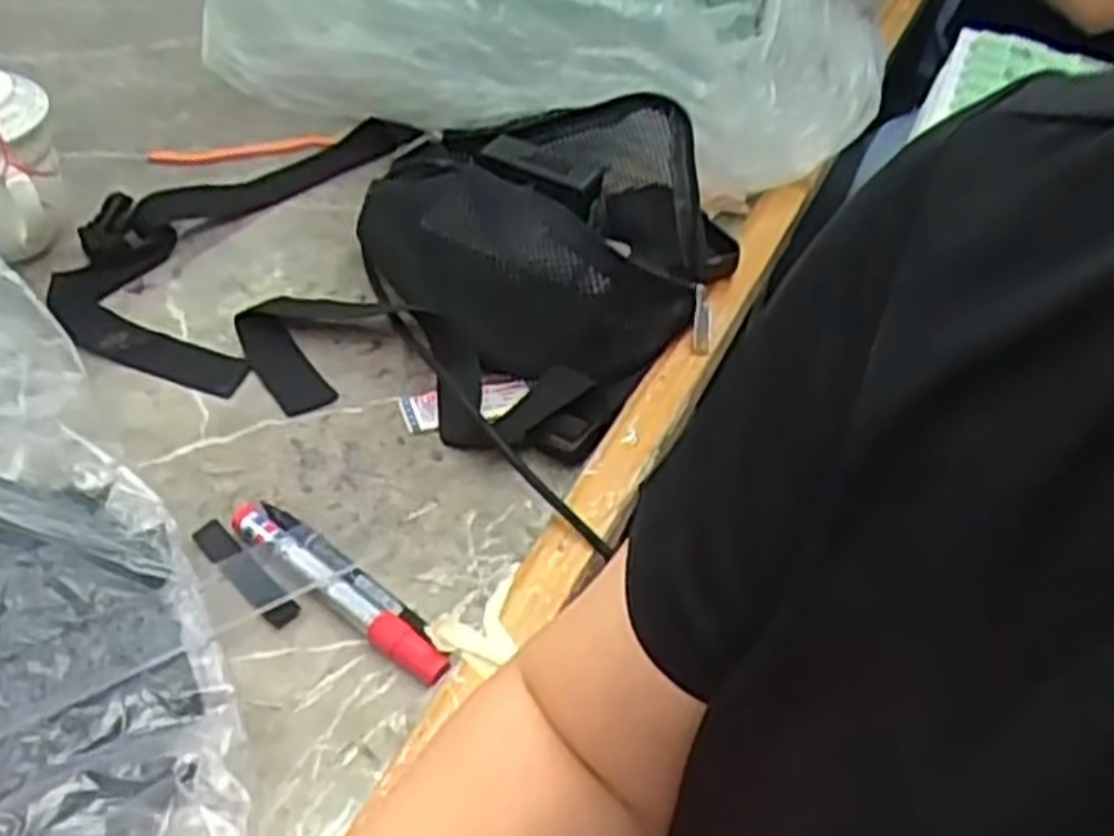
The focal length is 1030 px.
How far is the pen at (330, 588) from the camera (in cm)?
48.9
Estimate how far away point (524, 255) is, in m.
0.58
